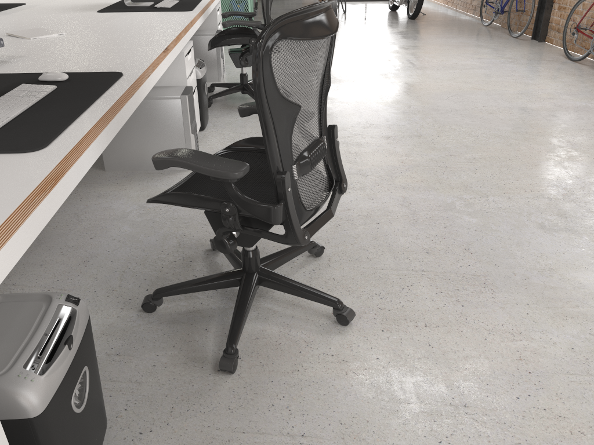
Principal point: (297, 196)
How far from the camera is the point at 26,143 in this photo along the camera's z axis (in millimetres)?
1307

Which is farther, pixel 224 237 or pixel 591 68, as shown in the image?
pixel 591 68

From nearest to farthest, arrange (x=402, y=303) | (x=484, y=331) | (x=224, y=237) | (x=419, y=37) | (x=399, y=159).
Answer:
(x=224, y=237) < (x=484, y=331) < (x=402, y=303) < (x=399, y=159) < (x=419, y=37)

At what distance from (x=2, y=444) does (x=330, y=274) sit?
137 centimetres

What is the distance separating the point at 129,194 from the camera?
9.16 feet

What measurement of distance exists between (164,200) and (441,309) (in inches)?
42.6

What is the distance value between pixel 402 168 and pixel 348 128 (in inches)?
30.1

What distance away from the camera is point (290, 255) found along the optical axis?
2.07m

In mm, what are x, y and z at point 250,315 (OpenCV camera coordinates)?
(-172, 439, 1892)

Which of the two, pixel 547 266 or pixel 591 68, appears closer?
pixel 547 266

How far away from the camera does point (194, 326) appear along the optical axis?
1841mm

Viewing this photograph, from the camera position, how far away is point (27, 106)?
62.1 inches

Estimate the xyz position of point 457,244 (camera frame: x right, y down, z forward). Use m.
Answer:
(0.73, 0.22, 2.33)

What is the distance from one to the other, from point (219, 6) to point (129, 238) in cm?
357

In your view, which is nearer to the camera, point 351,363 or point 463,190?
point 351,363

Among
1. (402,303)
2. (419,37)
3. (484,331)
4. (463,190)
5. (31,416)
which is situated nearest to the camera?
(31,416)

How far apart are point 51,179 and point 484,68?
5.14 metres

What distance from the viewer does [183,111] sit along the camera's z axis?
2929 millimetres

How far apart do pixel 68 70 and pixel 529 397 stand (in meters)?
2.03

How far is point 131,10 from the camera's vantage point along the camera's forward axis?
375 centimetres

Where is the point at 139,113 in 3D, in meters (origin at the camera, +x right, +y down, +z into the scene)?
(-0.90, -0.47, 2.92)

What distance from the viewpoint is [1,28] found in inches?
120

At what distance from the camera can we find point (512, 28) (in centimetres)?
757
